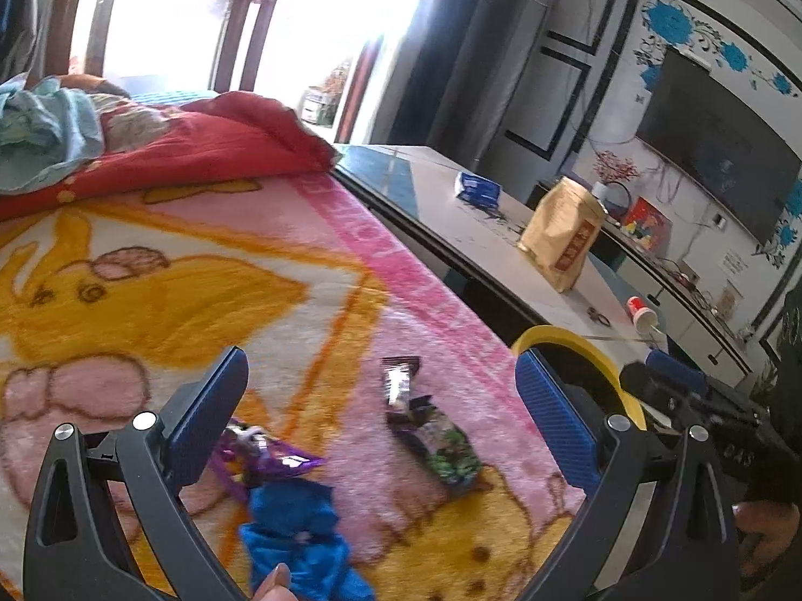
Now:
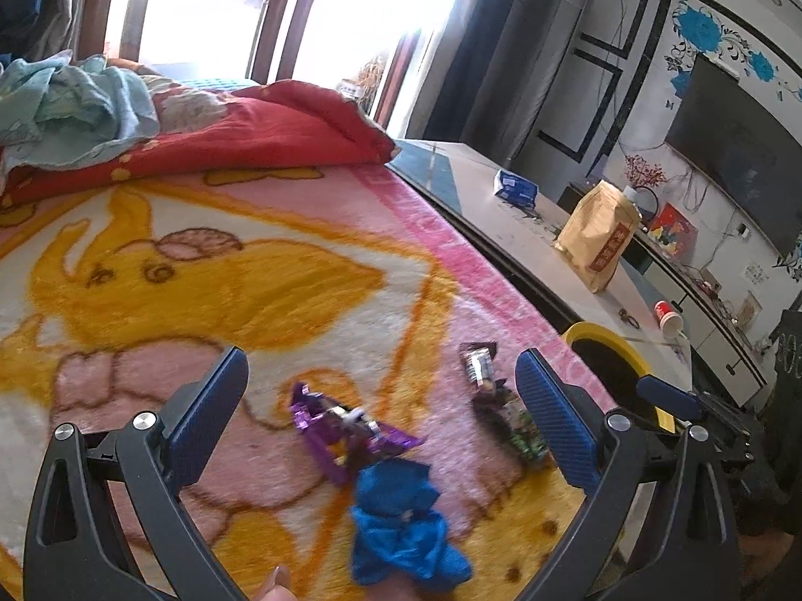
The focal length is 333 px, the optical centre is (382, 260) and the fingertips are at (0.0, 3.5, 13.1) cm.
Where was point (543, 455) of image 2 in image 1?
[471, 478]
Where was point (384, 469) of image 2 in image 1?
[274, 490]
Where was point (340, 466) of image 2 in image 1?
[239, 484]
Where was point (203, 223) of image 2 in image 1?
[135, 242]
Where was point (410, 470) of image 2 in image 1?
[306, 491]
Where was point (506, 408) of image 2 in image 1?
[428, 427]
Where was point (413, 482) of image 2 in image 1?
[309, 504]
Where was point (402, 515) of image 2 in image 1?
[296, 537]
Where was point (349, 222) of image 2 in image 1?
[279, 234]
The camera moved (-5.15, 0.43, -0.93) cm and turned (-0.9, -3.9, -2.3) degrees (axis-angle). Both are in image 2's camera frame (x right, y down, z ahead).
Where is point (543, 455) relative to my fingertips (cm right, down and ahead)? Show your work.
Match in image 1: (471, 478)
Lens distortion: too large to triangulate
Depth ≈ 19.8 cm
Right of the camera ≈ 12.2 cm
Down from the camera ≈ 14.8 cm
Offset = (right, down, depth) - fingertips = (12.2, 14.8, 19.8) - (0.0, 3.5, 13.1) = (12.2, 11.3, 6.7) cm
Between the fingers? no
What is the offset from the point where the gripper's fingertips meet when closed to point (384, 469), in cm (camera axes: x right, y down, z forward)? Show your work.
Match in image 1: (274, 490)
Lens distortion: too large to triangulate
Depth ≈ 14.8 cm
Right of the camera ≈ 0.1 cm
Down from the camera ≈ 10.9 cm
Offset = (right, down, depth) - fingertips = (0.1, 10.9, 14.8) - (0.0, 3.5, 13.1) = (0.1, 7.4, 1.7) cm
Between the fingers? no
